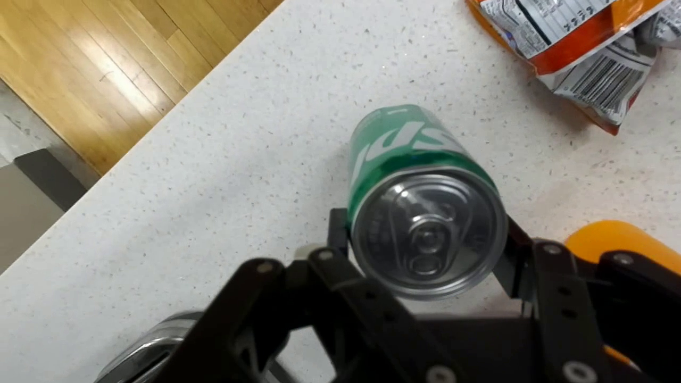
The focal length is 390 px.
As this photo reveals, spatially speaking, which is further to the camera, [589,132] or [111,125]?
[111,125]

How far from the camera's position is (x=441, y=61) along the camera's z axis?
0.24 meters

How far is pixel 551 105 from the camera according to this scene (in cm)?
24.5

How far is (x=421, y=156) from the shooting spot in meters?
0.13

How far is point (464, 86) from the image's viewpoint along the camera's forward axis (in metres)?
0.25

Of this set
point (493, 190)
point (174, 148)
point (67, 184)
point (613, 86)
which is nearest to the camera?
point (493, 190)

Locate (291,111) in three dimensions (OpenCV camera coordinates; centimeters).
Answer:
(-3.6, -5.6, 26.9)

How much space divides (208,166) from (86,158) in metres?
1.32

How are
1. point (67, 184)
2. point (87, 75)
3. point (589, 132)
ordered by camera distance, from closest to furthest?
point (589, 132) < point (87, 75) < point (67, 184)

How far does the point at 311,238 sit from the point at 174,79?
109.9 cm

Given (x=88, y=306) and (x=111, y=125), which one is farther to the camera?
(x=111, y=125)

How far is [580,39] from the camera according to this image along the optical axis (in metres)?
0.19

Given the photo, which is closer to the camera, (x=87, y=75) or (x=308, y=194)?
(x=308, y=194)

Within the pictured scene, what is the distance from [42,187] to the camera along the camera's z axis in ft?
4.20

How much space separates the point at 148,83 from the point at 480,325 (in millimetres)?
1350

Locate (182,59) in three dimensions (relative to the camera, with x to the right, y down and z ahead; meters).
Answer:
(-0.486, -0.401, 1.178)

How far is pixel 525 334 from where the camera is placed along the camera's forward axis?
91 millimetres

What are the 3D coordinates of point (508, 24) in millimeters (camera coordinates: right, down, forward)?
(90, -91, 213)

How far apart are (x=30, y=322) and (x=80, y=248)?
11.4 centimetres

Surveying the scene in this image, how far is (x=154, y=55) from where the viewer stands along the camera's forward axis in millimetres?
1186

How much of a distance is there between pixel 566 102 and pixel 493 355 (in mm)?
211

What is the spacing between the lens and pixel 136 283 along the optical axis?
0.34 m

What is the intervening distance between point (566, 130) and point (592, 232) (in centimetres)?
7.3
